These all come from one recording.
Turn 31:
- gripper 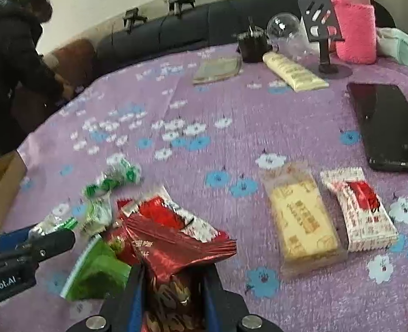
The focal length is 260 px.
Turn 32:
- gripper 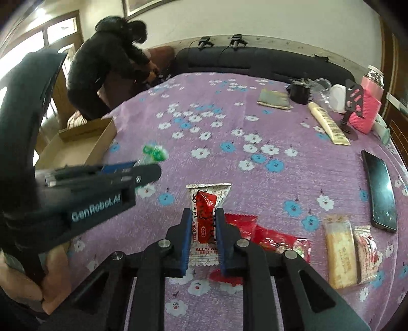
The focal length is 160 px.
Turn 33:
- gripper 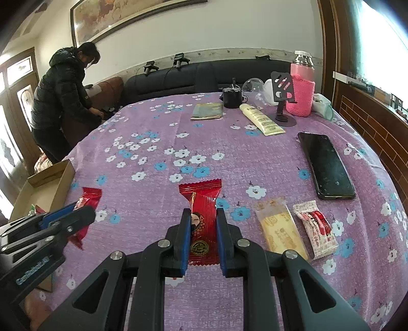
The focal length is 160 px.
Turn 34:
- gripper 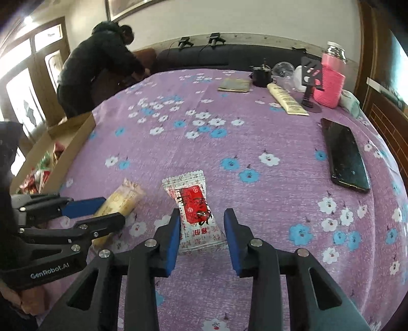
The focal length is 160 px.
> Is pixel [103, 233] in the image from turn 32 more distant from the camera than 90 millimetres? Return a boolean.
True
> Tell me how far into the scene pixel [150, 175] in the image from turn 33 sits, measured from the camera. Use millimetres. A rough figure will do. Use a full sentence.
The photo places pixel [150, 175] in the image from turn 33 at a depth of 250 millimetres.
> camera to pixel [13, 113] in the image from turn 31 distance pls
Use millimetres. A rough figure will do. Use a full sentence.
Pixel [13, 113] in the image from turn 31 appears at a camera distance of 1146 millimetres.
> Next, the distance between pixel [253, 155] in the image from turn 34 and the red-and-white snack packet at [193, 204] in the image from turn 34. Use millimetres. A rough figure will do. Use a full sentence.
The actual distance between pixel [253, 155] in the image from turn 34 and the red-and-white snack packet at [193, 204] in the image from turn 34 is close to 114 millimetres.
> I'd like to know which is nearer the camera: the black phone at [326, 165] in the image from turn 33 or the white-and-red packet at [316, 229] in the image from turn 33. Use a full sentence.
Checking the black phone at [326, 165] in the image from turn 33 against the white-and-red packet at [316, 229] in the image from turn 33, the one with less depth is the white-and-red packet.
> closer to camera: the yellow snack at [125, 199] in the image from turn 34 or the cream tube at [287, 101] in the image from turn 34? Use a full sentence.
Between the yellow snack at [125, 199] in the image from turn 34 and the cream tube at [287, 101] in the image from turn 34, the one closer to the camera is the yellow snack.
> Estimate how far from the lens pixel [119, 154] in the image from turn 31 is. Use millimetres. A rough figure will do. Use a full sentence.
The distance from the camera to pixel [119, 154] in the image from turn 31 is 325 millimetres.
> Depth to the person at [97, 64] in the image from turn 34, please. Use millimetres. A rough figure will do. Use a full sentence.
The camera sees the person at [97, 64] in the image from turn 34 at a depth of 711 millimetres.
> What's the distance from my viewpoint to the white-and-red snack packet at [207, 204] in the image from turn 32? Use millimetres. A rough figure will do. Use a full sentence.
The white-and-red snack packet at [207, 204] in the image from turn 32 sits 116 millimetres from the camera.
